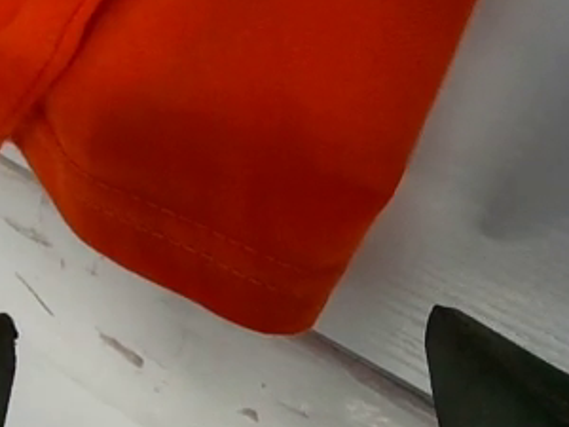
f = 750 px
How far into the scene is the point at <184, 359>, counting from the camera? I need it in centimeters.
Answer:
23.4 cm.
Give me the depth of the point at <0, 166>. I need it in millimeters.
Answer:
226 mm.
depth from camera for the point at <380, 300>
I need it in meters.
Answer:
0.180 m.
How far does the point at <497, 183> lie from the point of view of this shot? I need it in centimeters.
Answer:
14.7 cm.
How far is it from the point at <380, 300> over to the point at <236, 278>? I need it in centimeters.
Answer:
3.8 cm.
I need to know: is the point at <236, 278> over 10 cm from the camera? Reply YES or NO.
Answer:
YES.
